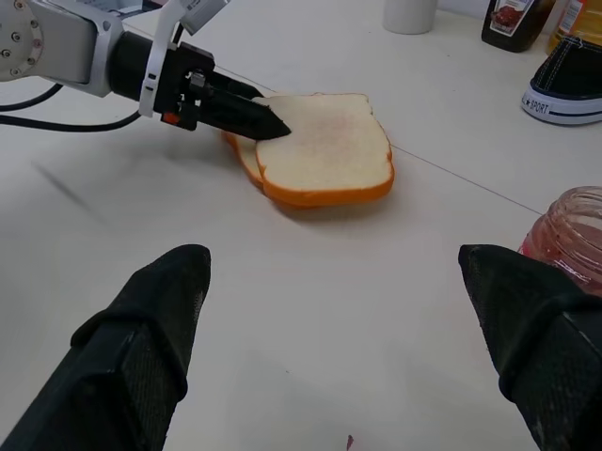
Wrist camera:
**Compute the depth of the spot at pixel column 198, row 277 in camera coordinates.
a: 9.3 cm
b: 13.5 cm**
a: 9.3 cm

**Estimate depth: the spot at pixel column 592, row 60.
a: 83.9 cm
b: 53.9 cm
c: 130.7 cm
d: 34.6 cm**
d: 34.6 cm

**The spot at pixel column 501, row 88 is how far from the camera?
a: 71.6 cm
b: 42.7 cm**
b: 42.7 cm

**Give me the range from the camera to the spot at pixel column 262, row 204.
a: 29.8 cm
b: 12.8 cm
c: 19.6 cm**
a: 29.8 cm

**Measure the straight-line distance from the spot at pixel column 592, row 60 to the spot at pixel column 600, row 84.
a: 1.4 cm
b: 2.6 cm**
b: 2.6 cm

